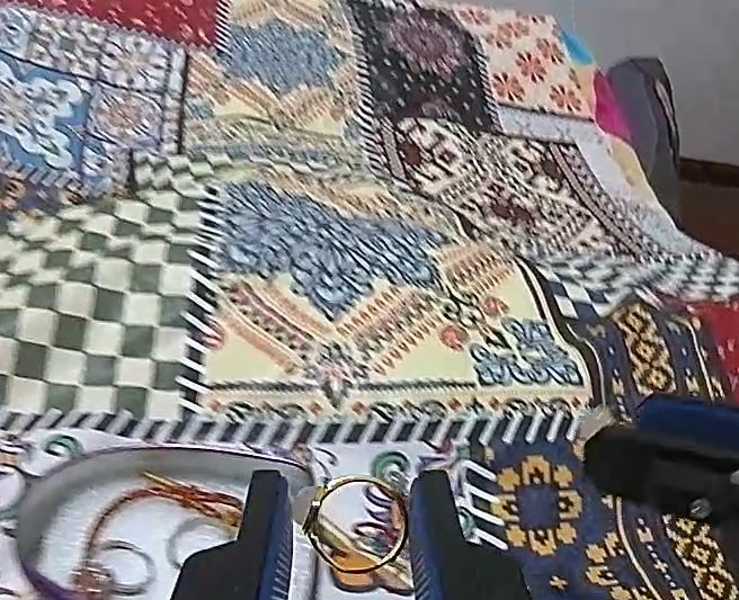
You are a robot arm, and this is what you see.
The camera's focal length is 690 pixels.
**is point (712,213) nearer to camera compared to point (389,359)
(Y/N)**
N

**Range to point (576,392)? Measure in m.**
0.295

**Point (624,288) — depth? Measure in m.**
0.379

**how far is point (576,392) from point (712,213) in real life
Measure in m.**
1.786

**What is the distance between point (624,288) and point (72,529), measured point to point? Measure in m.**
0.313

